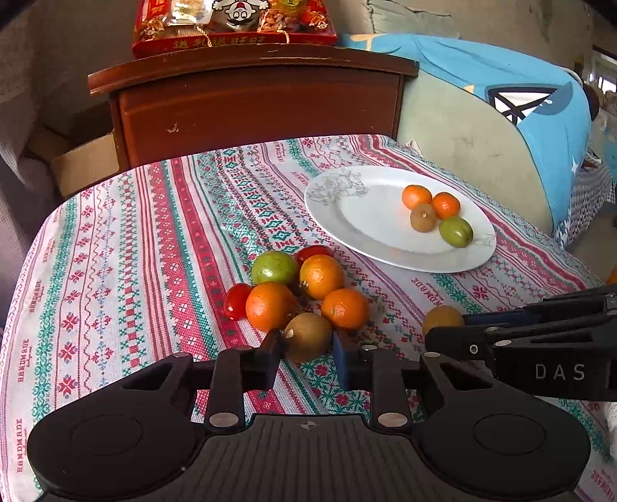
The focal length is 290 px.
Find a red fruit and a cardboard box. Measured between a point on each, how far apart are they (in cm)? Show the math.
Red fruit: at (234, 307), depth ≈ 17.5 cm
Cardboard box: at (88, 164), depth ≈ 34.5 cm
Offset in the image plane ≈ 36.9 cm
Depth offset = 34.5 - 17.5 = 17.0 cm
Straight-line distance = √(offset in the image plane² + depth offset²) = √(36.9² + 17.0²) = 40.6 cm
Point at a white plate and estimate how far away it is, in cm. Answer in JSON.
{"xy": [354, 202], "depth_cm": 29.6}
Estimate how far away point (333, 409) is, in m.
0.14
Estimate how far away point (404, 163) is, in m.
0.40
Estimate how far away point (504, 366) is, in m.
0.09
